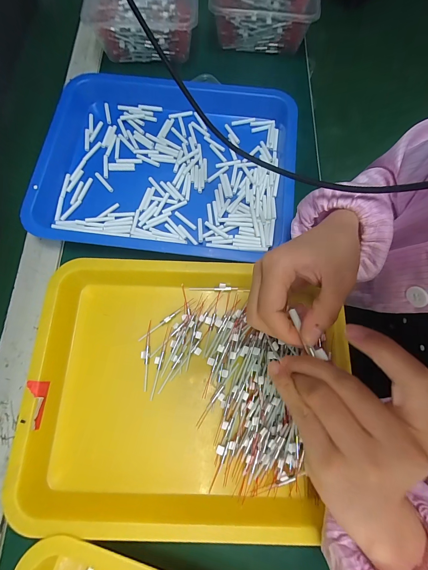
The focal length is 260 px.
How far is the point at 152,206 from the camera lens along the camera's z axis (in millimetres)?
357

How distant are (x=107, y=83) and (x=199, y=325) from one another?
376 millimetres

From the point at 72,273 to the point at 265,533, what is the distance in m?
0.321

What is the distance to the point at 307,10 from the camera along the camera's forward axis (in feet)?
1.278

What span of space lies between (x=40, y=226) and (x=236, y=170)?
0.264 m

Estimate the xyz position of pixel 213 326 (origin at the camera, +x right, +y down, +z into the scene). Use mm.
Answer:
(-1, 49, 312)

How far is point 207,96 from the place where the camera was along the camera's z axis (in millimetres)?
383

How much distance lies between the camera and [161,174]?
37.0cm

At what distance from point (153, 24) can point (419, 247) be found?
0.470m

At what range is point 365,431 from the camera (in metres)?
0.144

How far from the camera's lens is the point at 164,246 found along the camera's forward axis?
1.037 ft

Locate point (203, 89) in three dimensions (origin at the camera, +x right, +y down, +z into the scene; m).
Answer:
(-0.016, -0.280, 0.378)

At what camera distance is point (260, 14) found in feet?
1.305

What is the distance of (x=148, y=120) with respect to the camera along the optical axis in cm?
39.4

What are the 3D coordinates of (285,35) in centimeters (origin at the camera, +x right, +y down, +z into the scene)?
(11.6, -40.2, 42.5)

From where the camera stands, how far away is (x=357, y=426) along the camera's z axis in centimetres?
14.6

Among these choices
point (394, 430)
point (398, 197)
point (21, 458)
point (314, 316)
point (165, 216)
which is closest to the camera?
point (394, 430)

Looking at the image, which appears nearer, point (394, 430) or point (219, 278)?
point (394, 430)

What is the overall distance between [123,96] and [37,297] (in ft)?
1.031

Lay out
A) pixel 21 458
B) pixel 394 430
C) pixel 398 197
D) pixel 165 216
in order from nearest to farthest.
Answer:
pixel 394 430
pixel 21 458
pixel 398 197
pixel 165 216

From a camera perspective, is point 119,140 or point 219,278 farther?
point 119,140

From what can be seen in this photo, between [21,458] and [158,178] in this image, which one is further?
[158,178]

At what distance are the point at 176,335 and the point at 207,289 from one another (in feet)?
0.221
